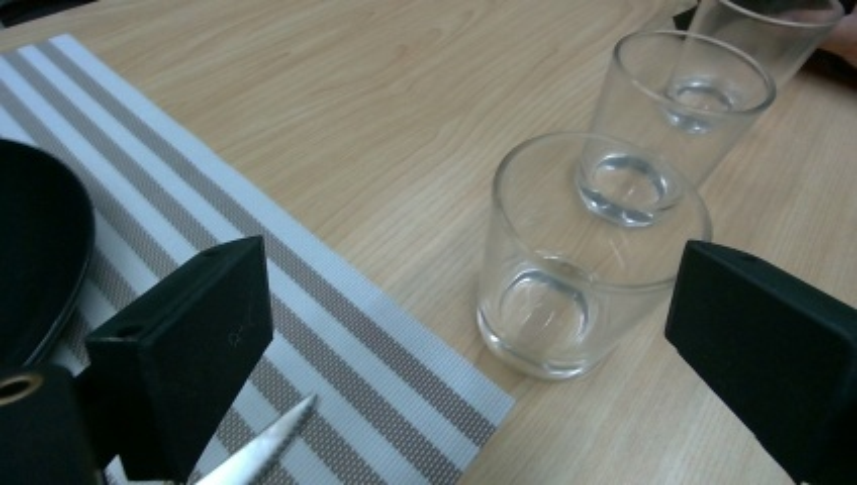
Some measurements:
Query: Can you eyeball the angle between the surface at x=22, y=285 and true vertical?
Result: 80 deg
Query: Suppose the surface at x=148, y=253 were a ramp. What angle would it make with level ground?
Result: 0 deg
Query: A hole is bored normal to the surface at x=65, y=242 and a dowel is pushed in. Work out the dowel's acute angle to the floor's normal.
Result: 31 deg
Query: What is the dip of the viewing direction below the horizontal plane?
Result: 52 deg
